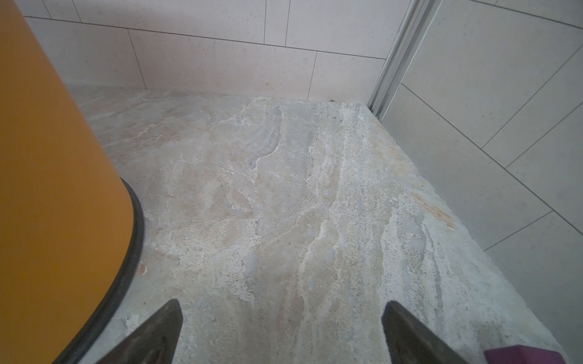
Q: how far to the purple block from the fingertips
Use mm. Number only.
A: 171
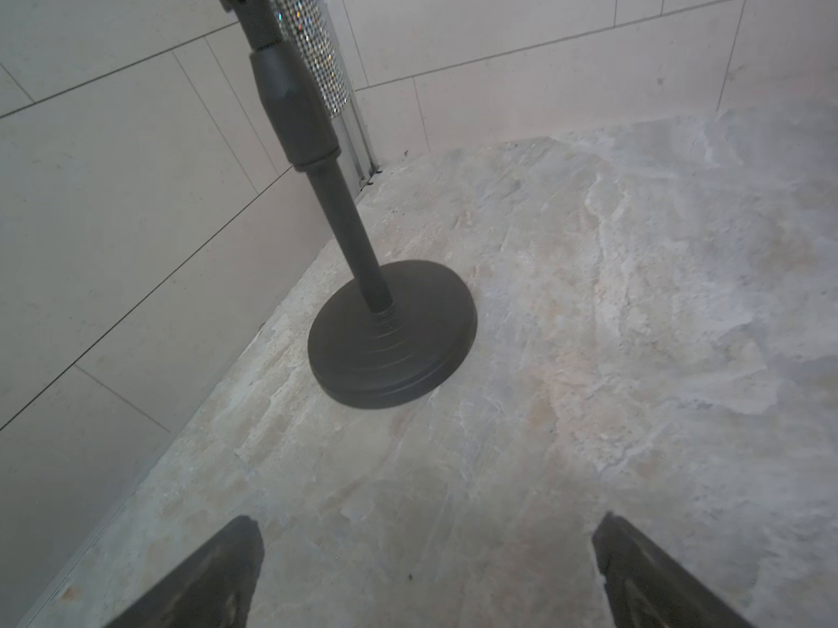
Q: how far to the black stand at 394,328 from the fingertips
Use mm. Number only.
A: 133
